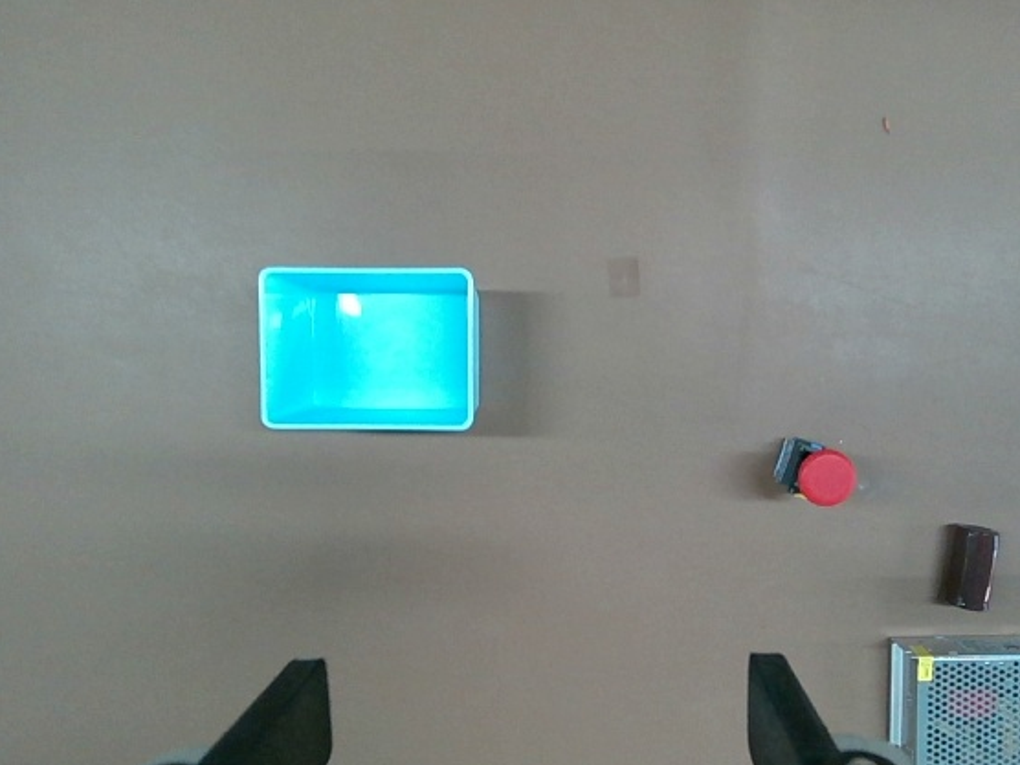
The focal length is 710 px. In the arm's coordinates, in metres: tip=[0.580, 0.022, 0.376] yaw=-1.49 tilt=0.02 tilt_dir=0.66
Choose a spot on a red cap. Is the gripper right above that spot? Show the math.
Red cap: pixel (828, 477)
Going straight down, the gripper lands at: (580, 449)
Gap right in the image ≈ 0.167 m
Gap up in the image ≈ -0.012 m
Image right, in the arm's axes = (cos(yaw), sin(yaw)) = (cos(-1.49), sin(-1.49)) = (0.081, -0.997)
Image up, in the arm's axes = (-sin(yaw), cos(yaw)) = (0.997, 0.081)
Move = gap right * image right + gap up * image up = 0.167 * (0.081, -0.997) + (-0.012) * (0.997, 0.081) = (0.002, -0.167) m
New position = tip + move = (0.580, 0.022) + (0.002, -0.167) = (0.582, -0.145) m
Distance to move = sqrt(0.002^2 + (-0.167)^2) = 0.167 m
Lined up (within 0.02 m)? 0.167 >= 0.02, so no
